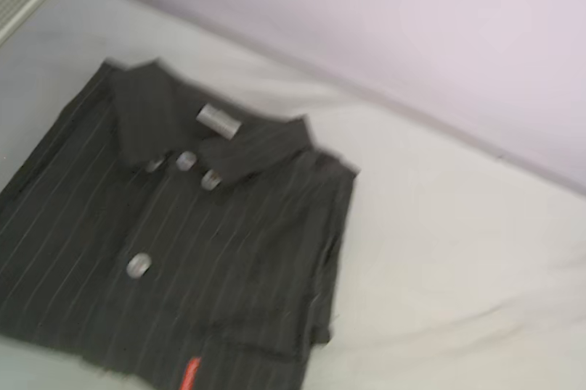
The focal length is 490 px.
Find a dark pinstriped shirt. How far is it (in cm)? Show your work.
Position in the image: (163, 249)
Edges: (10, 179), (336, 286)
Size in pixels = √((336 − 10)² + (286 − 179)²) = 343 px
True size ≈ 23.3 cm
Depth = focal length × true size / size in pixels = 490 × 23.3 / 343 = 33.3 cm
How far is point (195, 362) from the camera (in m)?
0.30
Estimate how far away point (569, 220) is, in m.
0.54
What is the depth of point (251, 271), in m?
0.35
